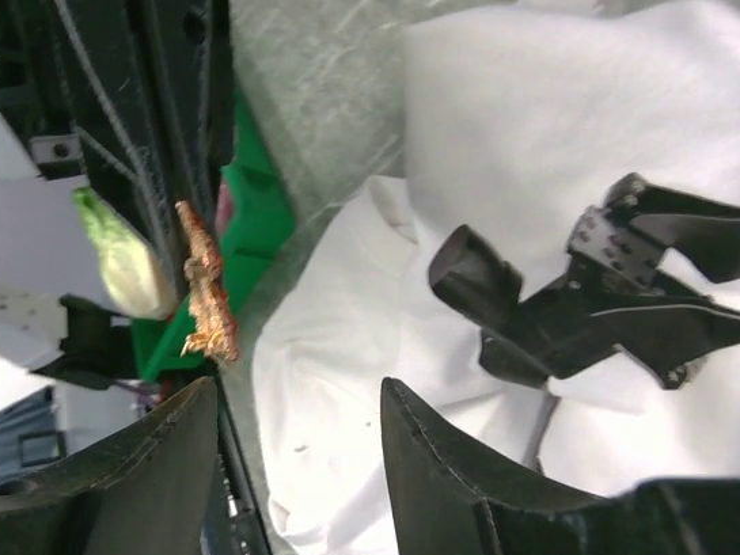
Depth-wise, along the approach, the garment @ column 537, row 107 lies in front of the fingers by 0.080 metres.
Seen from the wrist camera, the garment @ column 537, row 107 is offset from the fingertips by 0.075 metres to the right.
